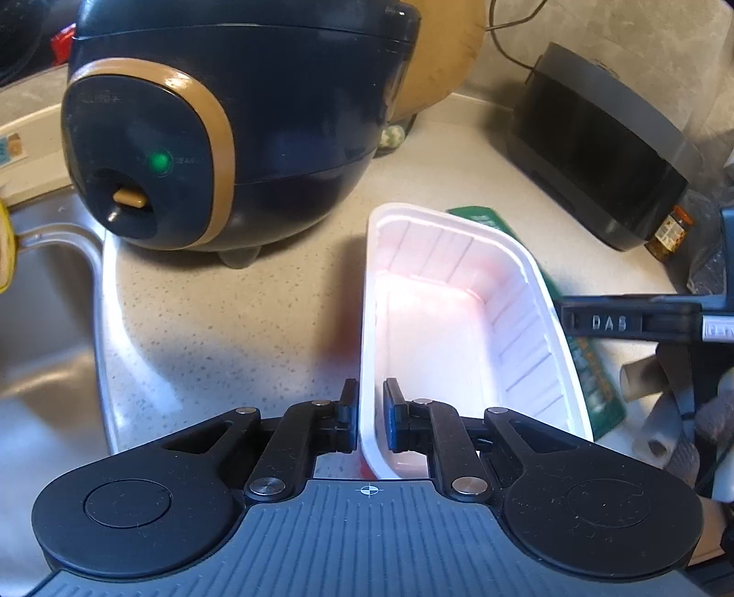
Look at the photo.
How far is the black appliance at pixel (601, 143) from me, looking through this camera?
It's 35.9 cm away.

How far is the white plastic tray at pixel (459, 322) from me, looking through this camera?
It's 22.6 cm away.

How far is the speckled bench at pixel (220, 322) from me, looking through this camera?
It's 18.8 cm away.

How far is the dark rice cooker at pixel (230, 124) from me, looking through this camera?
It's 11.5 cm away.

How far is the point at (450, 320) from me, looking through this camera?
It's 22.4 cm away.

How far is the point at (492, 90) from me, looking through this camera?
It's 54.9 cm away.

